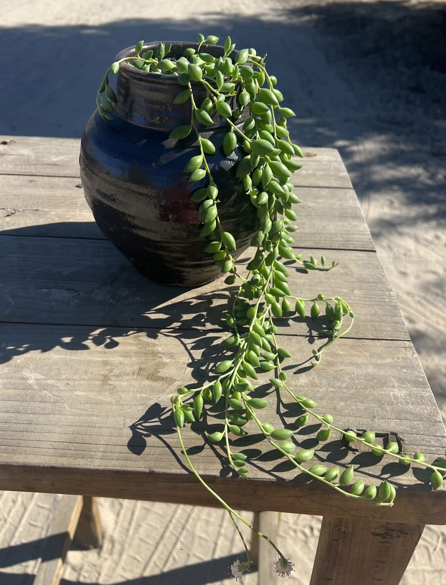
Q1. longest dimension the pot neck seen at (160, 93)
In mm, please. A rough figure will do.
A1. It's 121 millimetres long.

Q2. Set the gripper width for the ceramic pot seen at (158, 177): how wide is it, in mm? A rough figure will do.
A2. About 153 millimetres, judging by the image.

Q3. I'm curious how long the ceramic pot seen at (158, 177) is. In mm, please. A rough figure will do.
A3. My estimate is 225 millimetres.

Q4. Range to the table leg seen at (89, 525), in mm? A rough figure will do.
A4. 1195 millimetres.

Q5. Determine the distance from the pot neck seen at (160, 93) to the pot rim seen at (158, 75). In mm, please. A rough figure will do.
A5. They're about 16 millimetres apart.

